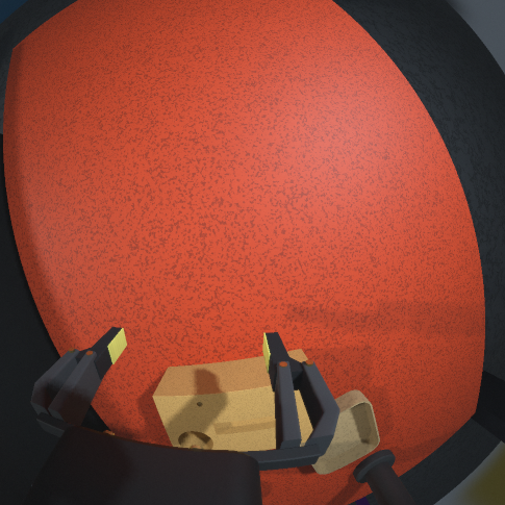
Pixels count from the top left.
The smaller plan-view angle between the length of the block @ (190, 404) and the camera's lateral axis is 9°.
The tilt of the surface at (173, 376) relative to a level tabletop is 90°.
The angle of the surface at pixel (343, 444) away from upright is 90°.
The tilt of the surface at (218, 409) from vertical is 90°.
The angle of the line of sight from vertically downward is 5°.
